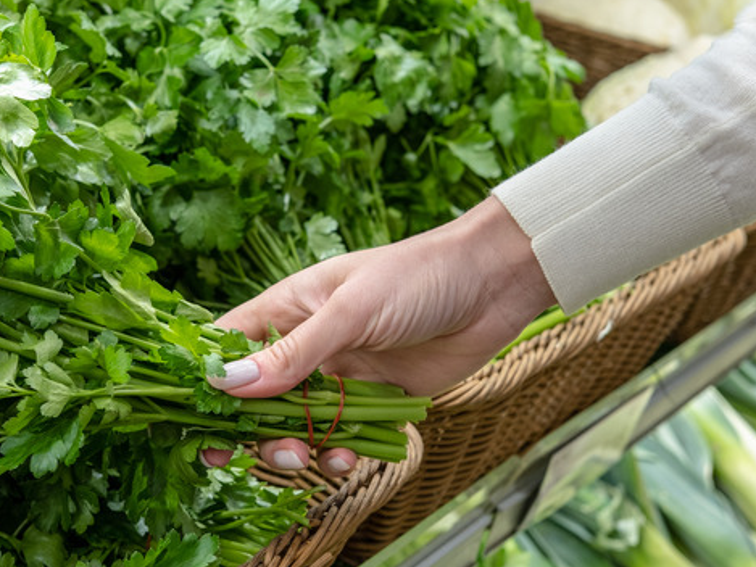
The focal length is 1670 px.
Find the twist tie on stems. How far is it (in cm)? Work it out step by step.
Location: (332, 424)
Opposite edges: (313, 448), (337, 374)
Span in pixels = √((337 − 313)² + (448 − 374)²) = 78 px
Actual span ≈ 3.7 cm
Distance = focal length × actual span ÷ span in pixels = 1670 × 3.7 ÷ 78 = 79.2 cm
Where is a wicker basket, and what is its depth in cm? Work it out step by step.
Location: (544, 385)
Opposite edges: (347, 550), (740, 234)
Span in pixels = √((740 − 347)² + (550 − 234)²) = 504 px
Actual span ≈ 29.7 cm
Distance = focal length × actual span ÷ span in pixels = 1670 × 29.7 ÷ 504 = 98.4 cm
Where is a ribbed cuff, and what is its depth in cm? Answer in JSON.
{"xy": [679, 165], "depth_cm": 82.9}
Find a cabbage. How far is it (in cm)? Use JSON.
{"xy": [610, 8], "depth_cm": 141.0}
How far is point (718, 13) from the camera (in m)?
1.468
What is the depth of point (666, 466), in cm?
107.8
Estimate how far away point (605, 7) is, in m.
1.411
